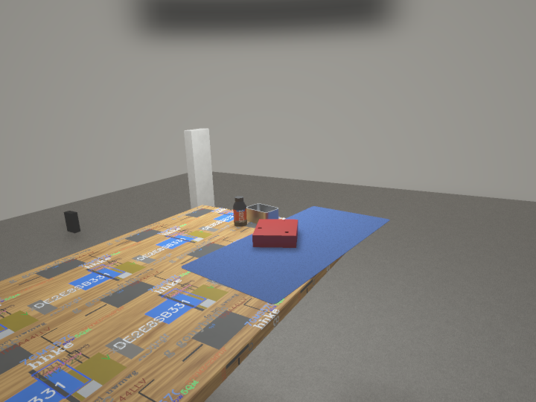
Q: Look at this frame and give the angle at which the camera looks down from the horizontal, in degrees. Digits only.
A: 16
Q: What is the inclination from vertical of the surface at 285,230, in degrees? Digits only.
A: 90
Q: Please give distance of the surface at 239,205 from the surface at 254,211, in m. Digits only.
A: 0.066
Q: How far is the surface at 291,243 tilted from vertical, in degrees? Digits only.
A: 0
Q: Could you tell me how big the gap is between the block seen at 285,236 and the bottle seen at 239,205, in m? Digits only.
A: 0.071
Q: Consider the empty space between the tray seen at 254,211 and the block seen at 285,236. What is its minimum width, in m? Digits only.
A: 0.044
